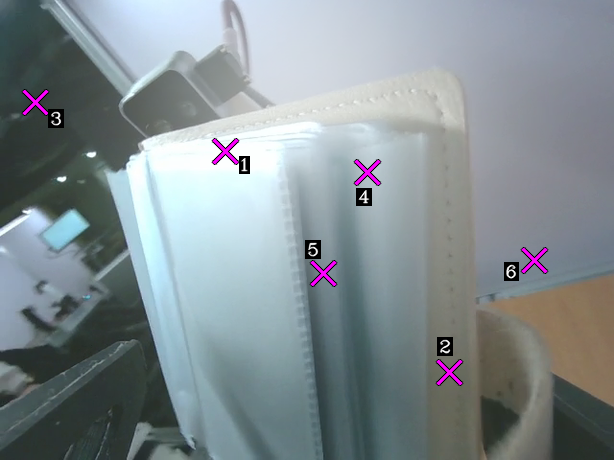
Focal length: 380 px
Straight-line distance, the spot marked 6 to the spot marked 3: 308.8 cm.
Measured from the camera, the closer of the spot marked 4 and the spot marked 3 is the spot marked 4.
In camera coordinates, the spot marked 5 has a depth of 6.2 cm.
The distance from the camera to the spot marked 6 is 67.4 cm.
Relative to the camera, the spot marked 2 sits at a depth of 6.8 cm.
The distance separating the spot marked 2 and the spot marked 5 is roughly 3.0 cm.
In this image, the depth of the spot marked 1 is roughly 6.4 cm.
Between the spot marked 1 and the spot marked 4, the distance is 2.4 cm.
